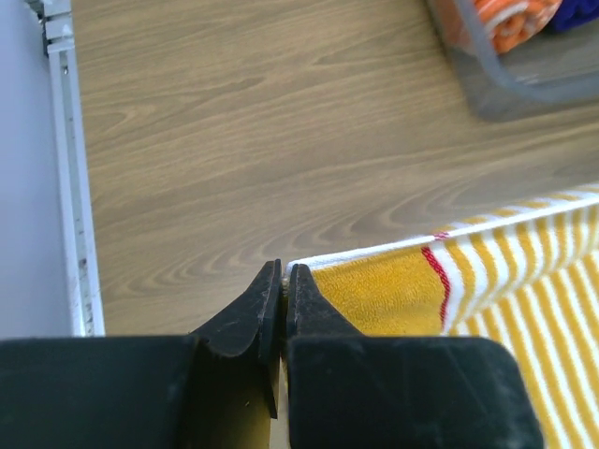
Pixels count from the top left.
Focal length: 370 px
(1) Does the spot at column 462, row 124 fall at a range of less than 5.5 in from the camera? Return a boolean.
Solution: false
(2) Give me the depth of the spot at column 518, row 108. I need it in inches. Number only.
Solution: 13.2
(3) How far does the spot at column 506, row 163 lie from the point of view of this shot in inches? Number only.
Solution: 12.7
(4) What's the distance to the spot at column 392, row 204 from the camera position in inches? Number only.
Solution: 12.5
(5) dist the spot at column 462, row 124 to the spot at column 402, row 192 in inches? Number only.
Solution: 3.5
